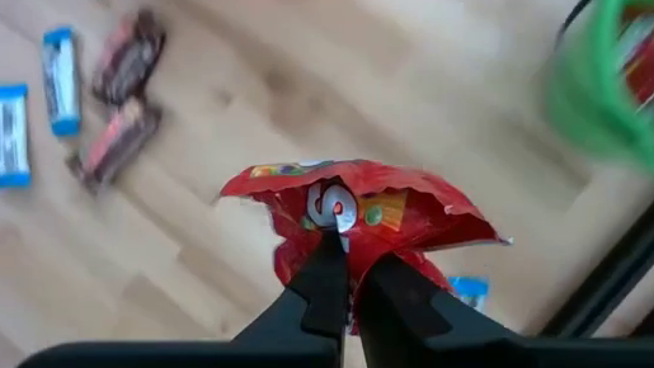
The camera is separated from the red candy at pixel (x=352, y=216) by 10.4 cm.
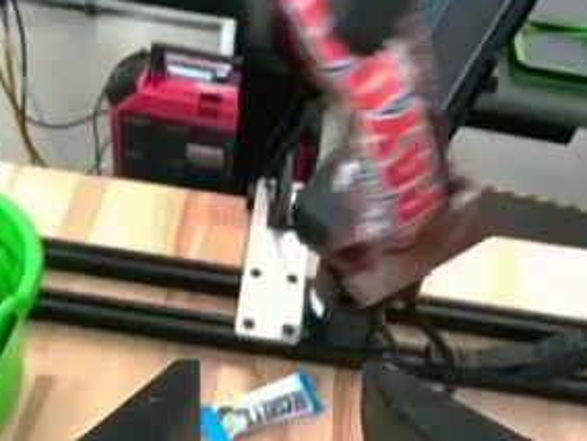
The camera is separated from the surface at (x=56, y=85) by 225.9 cm.
